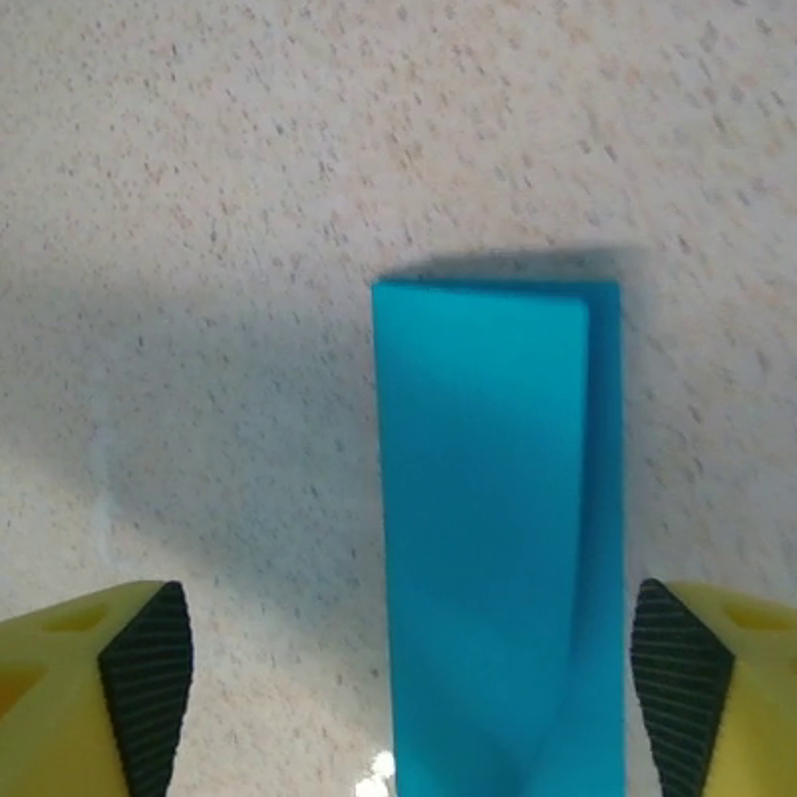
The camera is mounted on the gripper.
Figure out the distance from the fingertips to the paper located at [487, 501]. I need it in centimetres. approx 15 cm
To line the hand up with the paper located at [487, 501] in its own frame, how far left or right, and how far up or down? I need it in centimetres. right by 3 cm, then down by 8 cm
